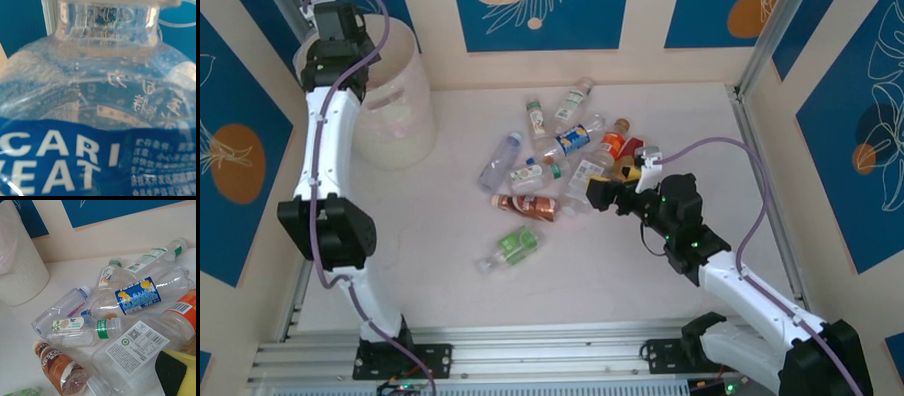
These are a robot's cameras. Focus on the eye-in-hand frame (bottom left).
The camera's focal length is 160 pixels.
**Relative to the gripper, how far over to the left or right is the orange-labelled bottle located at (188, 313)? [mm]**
174 millimeters right, roughly.

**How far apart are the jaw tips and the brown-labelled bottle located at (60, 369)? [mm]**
approx 195 millimeters

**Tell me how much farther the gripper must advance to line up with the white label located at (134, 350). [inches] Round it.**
Around 5 inches to go.

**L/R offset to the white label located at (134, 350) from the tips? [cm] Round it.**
Approximately 9 centimeters right.

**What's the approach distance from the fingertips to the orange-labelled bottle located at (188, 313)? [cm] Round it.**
It's 14 centimeters.

